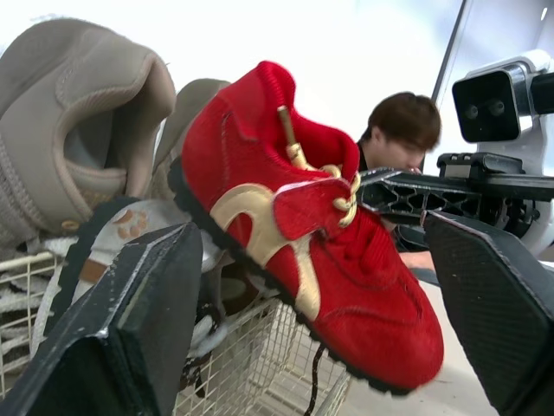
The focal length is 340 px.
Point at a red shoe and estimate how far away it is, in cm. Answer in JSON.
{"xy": [287, 217], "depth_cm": 13.4}
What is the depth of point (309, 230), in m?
0.14
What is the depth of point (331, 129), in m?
0.15
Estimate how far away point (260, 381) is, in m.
0.34
